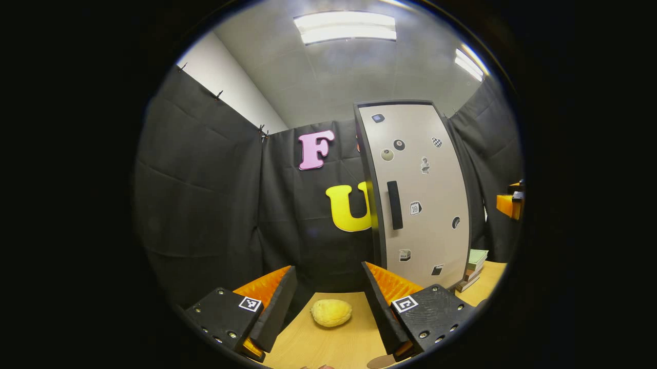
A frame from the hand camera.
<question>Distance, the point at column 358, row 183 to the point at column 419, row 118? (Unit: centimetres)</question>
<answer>Around 61.6cm.</answer>
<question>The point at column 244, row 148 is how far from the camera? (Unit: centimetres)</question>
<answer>The depth is 132.8cm.</answer>
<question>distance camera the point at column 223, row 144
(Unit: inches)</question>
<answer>Estimated at 43.4in.</answer>
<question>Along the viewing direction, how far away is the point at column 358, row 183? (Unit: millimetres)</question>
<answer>Approximately 1070mm.</answer>
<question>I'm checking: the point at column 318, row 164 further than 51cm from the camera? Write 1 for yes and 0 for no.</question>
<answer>1</answer>
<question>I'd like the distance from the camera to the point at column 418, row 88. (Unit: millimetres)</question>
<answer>2062mm, roughly.</answer>
